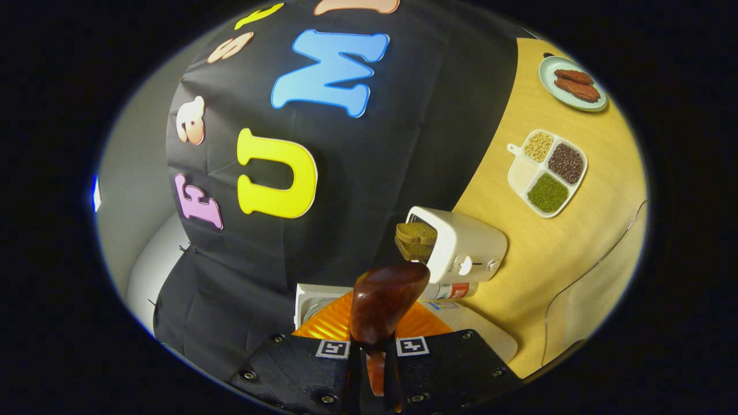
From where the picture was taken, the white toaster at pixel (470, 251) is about 27.3 cm away.
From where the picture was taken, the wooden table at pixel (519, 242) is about 27.5 cm away.
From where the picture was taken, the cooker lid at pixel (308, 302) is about 30.7 cm away.
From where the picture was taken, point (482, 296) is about 32.4 cm away.
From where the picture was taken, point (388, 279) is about 6.8 cm away.
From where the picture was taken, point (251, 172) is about 54.8 cm away.
